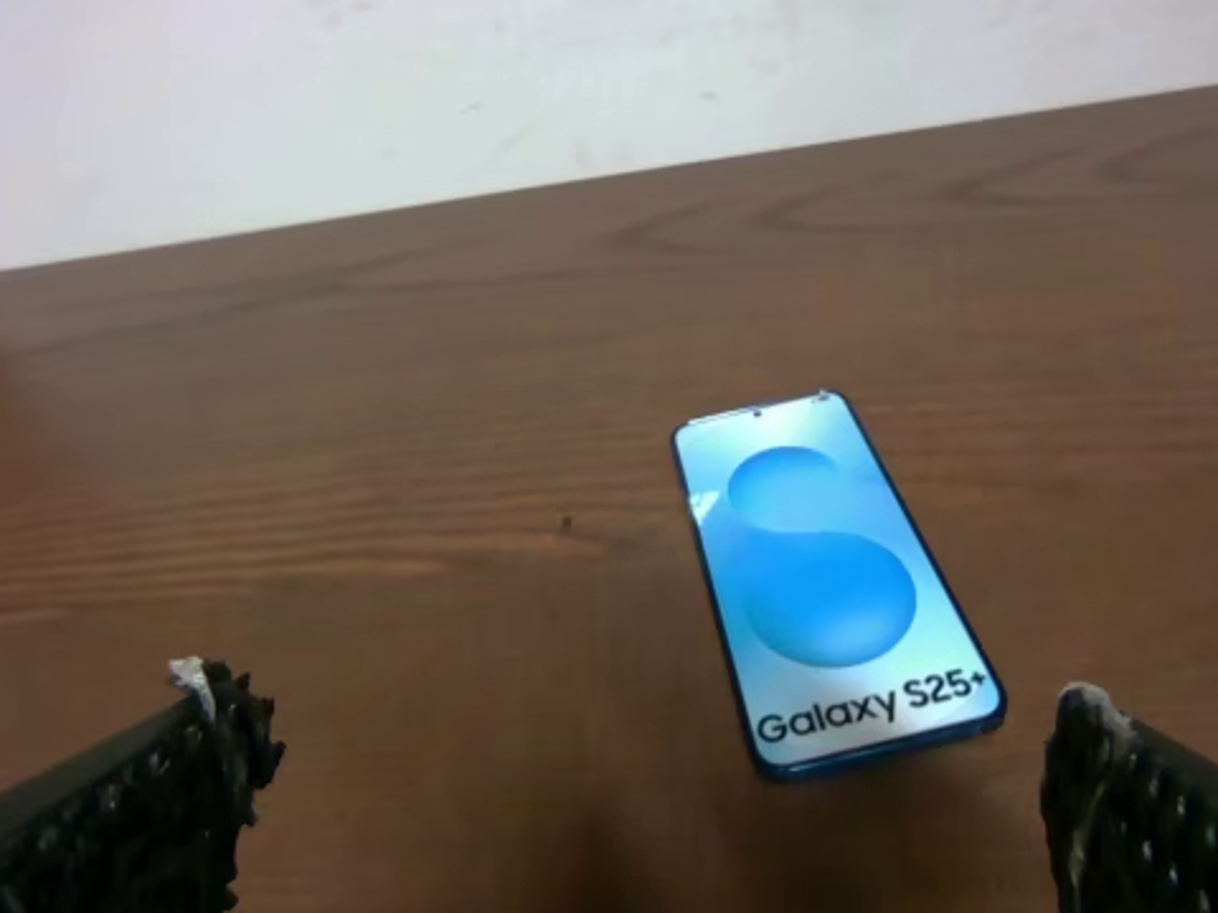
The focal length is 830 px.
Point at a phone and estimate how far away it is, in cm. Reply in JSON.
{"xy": [864, 673], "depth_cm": 24.8}
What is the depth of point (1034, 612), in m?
0.266
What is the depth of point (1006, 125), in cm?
54.2
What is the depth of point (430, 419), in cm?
39.3
